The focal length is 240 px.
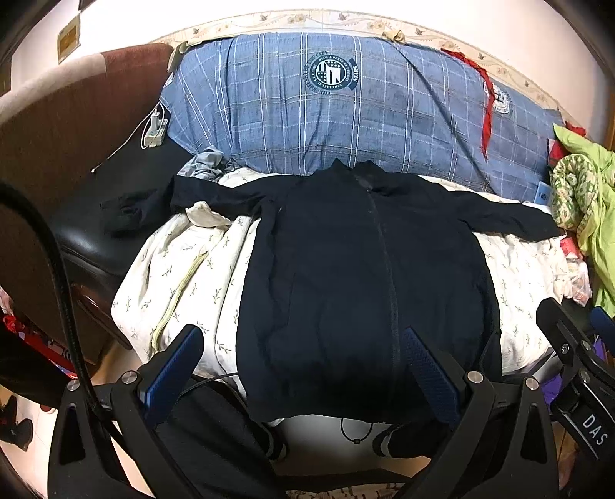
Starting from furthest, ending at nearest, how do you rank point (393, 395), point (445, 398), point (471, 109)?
point (471, 109) → point (393, 395) → point (445, 398)

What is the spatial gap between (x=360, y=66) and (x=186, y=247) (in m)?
0.671

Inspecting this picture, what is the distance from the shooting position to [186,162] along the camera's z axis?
60.1 centimetres

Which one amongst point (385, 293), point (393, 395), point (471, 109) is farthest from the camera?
point (471, 109)

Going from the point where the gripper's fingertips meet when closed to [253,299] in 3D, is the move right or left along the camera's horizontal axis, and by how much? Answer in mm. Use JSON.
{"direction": "left", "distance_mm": 74}

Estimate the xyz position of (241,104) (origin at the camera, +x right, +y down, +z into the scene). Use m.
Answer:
(-0.179, -0.450, 0.578)

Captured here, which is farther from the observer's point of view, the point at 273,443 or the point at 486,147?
the point at 486,147

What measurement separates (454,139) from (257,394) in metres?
0.816

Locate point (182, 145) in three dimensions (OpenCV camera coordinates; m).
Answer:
(-0.388, -0.363, 0.635)

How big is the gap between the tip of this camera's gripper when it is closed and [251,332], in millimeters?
224

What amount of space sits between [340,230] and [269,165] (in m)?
0.353

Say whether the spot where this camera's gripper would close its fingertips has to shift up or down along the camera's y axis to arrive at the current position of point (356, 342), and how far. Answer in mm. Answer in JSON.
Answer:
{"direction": "down", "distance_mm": 89}

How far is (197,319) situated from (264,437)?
32.0 cm

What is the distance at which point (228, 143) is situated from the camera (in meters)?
0.628

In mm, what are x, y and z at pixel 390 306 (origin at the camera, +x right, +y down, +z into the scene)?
(139, 77, 350)

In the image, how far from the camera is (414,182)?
55.9 cm

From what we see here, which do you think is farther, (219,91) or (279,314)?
(219,91)

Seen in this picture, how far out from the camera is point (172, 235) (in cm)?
43.3

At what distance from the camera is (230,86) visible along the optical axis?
55.3cm

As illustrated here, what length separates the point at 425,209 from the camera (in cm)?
50.3

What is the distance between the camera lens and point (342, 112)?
57.6 centimetres

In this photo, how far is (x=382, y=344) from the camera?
319mm

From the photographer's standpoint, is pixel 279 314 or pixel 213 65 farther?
pixel 213 65

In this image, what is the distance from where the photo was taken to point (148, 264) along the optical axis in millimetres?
382

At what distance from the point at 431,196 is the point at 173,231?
607 millimetres

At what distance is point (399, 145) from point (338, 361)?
60.3cm

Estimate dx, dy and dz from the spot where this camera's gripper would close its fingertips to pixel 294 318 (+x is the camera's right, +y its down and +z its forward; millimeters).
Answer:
(-11, 56, 213)
